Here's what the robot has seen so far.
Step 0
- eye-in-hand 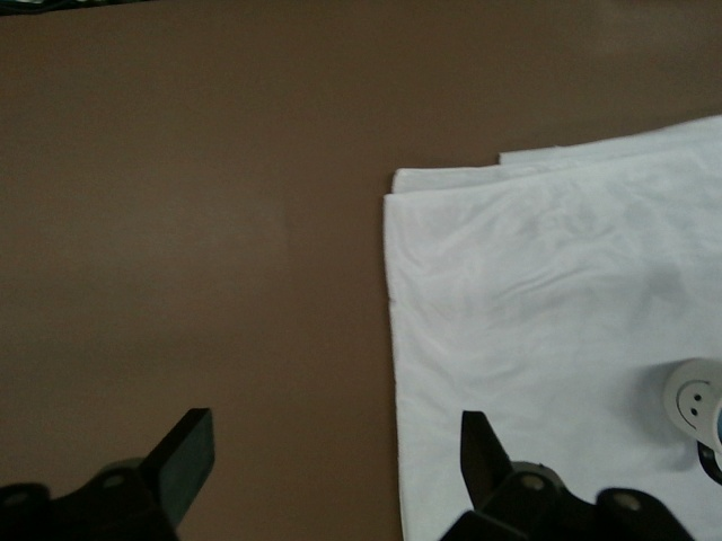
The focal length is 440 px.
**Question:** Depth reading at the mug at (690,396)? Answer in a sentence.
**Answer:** The range from the camera to the mug at (690,396) is 44.3cm.

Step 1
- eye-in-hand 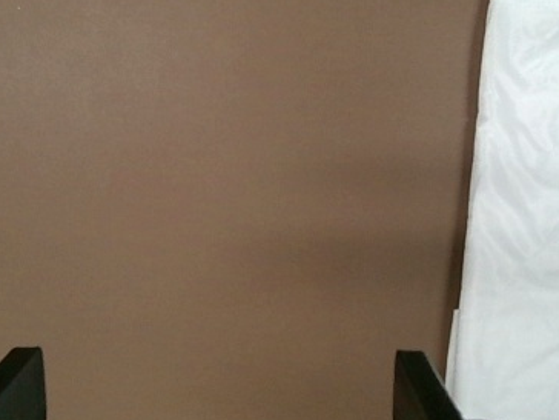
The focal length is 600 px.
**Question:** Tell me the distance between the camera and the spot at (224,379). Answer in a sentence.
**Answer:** The range from the camera to the spot at (224,379) is 60.6cm.

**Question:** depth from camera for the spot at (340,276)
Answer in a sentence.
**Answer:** The spot at (340,276) is at a depth of 59.4cm.

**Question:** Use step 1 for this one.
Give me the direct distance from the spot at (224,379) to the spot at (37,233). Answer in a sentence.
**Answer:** The 3D distance between the spot at (224,379) and the spot at (37,233) comes to 23.4cm.

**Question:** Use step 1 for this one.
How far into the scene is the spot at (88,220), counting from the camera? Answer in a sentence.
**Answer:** The spot at (88,220) lies at roughly 57.2cm from the camera.

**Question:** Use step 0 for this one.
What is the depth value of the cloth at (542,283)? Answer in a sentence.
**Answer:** Looking through the camera, the cloth at (542,283) is about 48.2cm away.

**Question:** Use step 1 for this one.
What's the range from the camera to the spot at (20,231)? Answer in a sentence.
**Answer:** Seen from the camera, the spot at (20,231) lies at a depth of 57.1cm.

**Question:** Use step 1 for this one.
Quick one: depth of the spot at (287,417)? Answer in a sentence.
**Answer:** Looking through the camera, the spot at (287,417) is about 61.6cm away.

